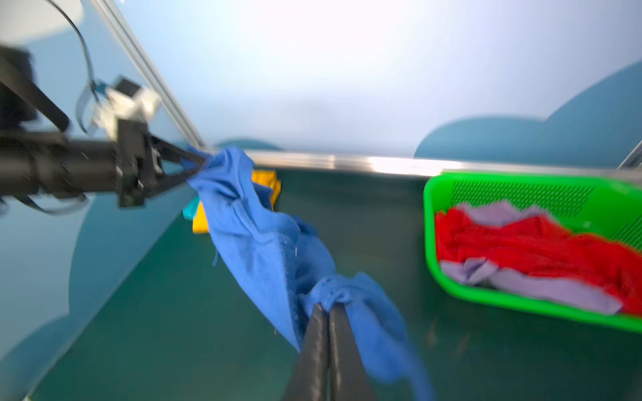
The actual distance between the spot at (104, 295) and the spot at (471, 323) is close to 89.3 centimeters.
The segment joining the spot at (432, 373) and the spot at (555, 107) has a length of 50.0 centimeters.
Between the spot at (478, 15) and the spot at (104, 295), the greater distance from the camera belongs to the spot at (104, 295).
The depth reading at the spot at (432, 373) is 38.0 centimeters.
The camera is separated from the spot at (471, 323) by 41.4 centimeters.
